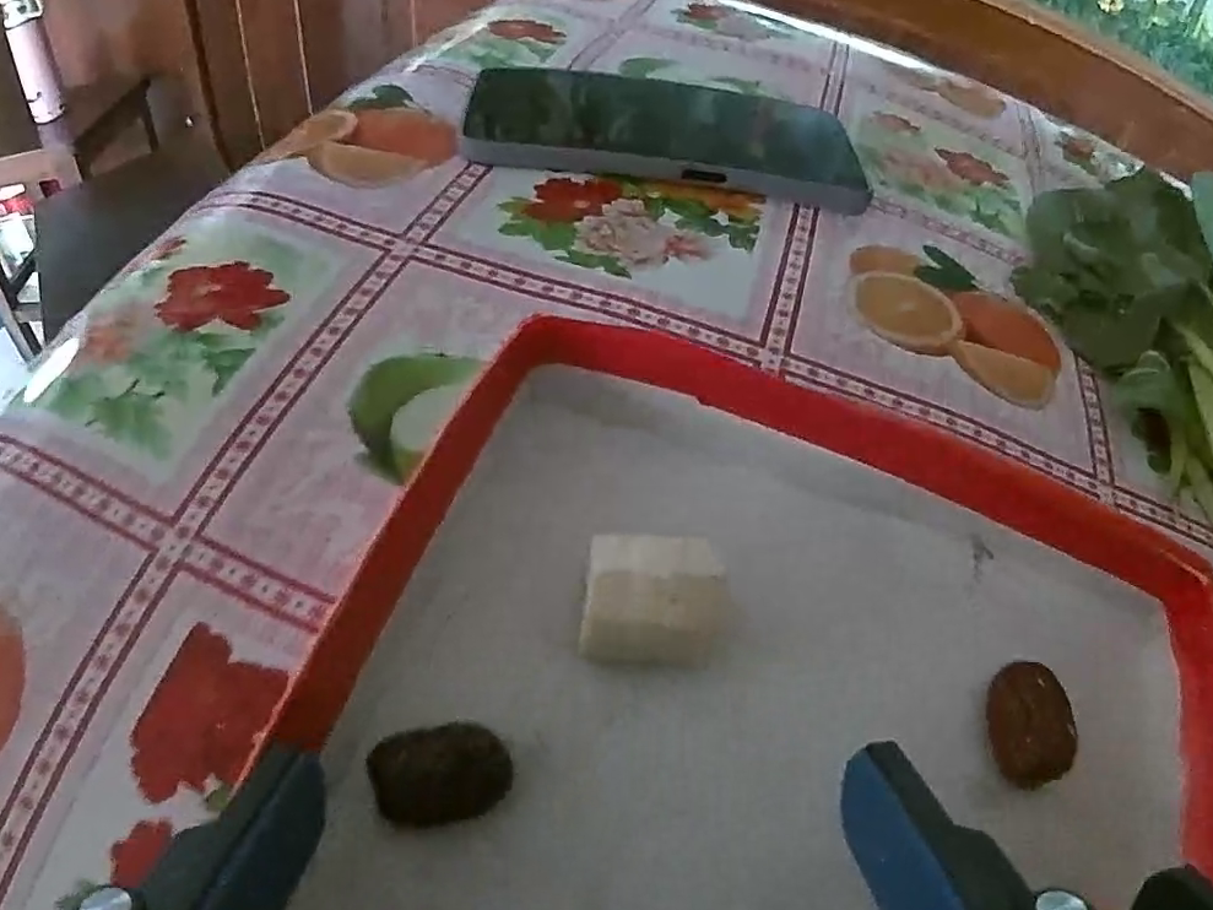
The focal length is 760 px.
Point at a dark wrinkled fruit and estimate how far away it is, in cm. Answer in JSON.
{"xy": [439, 775], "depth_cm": 13.0}
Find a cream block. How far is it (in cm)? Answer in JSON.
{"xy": [654, 604], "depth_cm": 14.5}
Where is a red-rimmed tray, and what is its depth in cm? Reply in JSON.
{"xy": [850, 438], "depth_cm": 17.1}
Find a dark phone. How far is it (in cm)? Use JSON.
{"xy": [666, 137], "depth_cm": 26.4}
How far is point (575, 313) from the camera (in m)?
0.22
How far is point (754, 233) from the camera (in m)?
0.25
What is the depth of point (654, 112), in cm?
27.5
